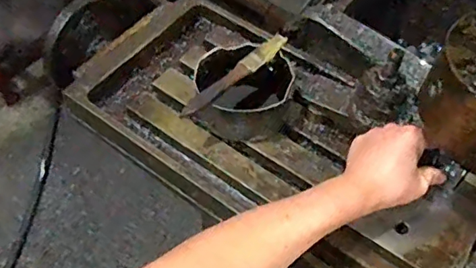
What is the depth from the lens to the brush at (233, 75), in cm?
54.5
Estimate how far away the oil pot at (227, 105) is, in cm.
56.8
